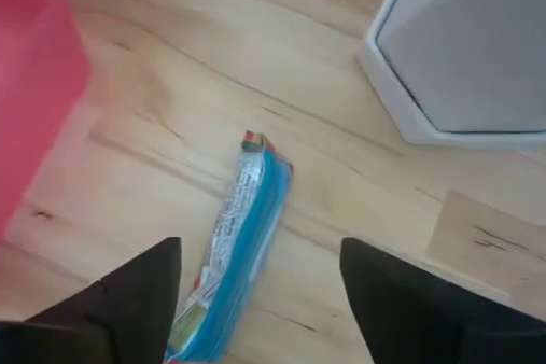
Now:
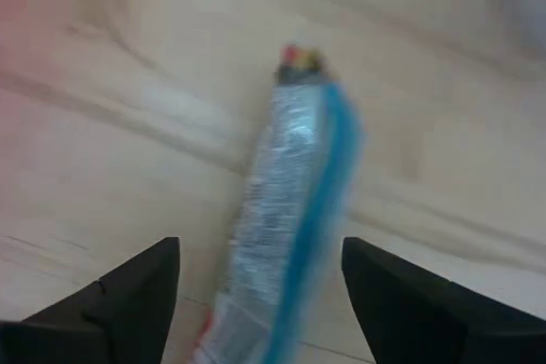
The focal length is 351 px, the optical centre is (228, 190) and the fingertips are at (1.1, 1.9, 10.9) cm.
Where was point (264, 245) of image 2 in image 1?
[229, 235]
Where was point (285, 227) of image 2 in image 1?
[239, 226]
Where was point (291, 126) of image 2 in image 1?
[247, 172]
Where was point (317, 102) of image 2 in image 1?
[261, 160]
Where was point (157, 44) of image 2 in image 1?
[183, 125]
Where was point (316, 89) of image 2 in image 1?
[261, 154]
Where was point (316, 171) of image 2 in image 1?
[257, 196]
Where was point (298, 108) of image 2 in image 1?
[251, 163]
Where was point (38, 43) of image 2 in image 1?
[119, 121]
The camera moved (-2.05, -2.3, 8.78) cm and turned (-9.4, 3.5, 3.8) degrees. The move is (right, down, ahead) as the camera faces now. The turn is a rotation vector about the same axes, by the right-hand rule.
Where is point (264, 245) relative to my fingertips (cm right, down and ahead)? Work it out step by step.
In image 1: (229, 235)
Lens distortion: small
Without the rotation = (229, 235) rotated by (9.4, -3.5, -3.8) degrees = (209, 178)
Shift in y = 178 - 245 = -67 px
Pixels from centre = 178 - 190 = -12 px
Depth = (focal length × move down - pixels from centre × move ahead) / shift = (351 × (-2.3) - (-12) × 8.78) / (-67) = (-807.3 - (-105.36)) / (-67) = -701.94 / (-67) = 10.5 cm
Right of the camera = (x - centre x) × depth / focal length = (264 - 228) × 10.5 / 351 = 1.1 cm
Down from the camera = (y - centre y) × depth / focal length = (245 - 190) × 10.5 / 351 = 1.6 cm
From the fingertips = (right, down, depth) - fingertips = (1.1, 1.6, 10.5) - (1.1, 1.9, 10.9) = (0.0, -0.3, -0.4) cm
Is that point where the fingertips would close? yes
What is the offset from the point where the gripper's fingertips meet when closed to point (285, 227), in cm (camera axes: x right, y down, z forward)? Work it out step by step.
In image 1: (239, 226)
Lens distortion: small
Without the rotation = (239, 226) rotated by (9.4, -3.5, -3.8) degrees = (218, 168)
Shift in x = 218 - 285 = -67 px
Pixels from centre = 218 - 228 = -10 px
Depth = (focal length × move right - pixels from centre × move ahead) / shift = (351 × (-2.05) - (-10) × 8.78) / (-67) = (-719.55 - (-87.8)) / (-67) = -631.75 / (-67) = 9.4 cm
Right of the camera = (x - centre x) × depth / focal length = (285 - 228) × 9.4 / 351 = 1.5 cm
Down from the camera = (y - centre y) × depth / focal length = (227 - 190) × 9.4 / 351 = 1.0 cm
From the fingertips = (right, down, depth) - fingertips = (1.5, 1.0, 9.4) - (1.1, 1.9, 10.9) = (0.4, -0.9, -1.5) cm
Is that point where the fingertips would close? maybe
